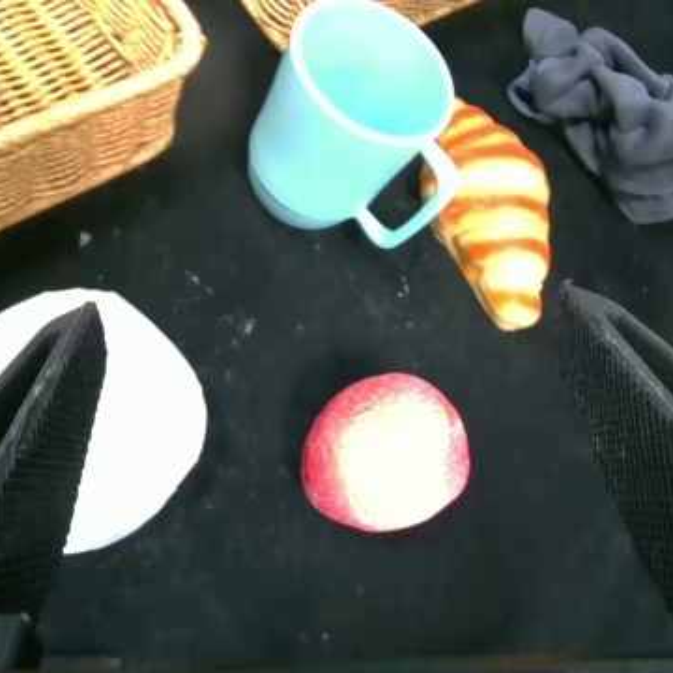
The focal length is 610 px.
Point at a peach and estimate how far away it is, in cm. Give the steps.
Position in the image: (387, 451)
Opposite edges: (301, 452), (470, 452)
Size in pixels = 470 - 301 = 169 px
True size ≈ 7.2 cm
Distance from the camera = focal length · true size / size in pixels = 610 · 7.2 / 169 = 26.0 cm
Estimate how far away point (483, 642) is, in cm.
28.6
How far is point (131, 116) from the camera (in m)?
0.278
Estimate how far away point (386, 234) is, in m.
0.312
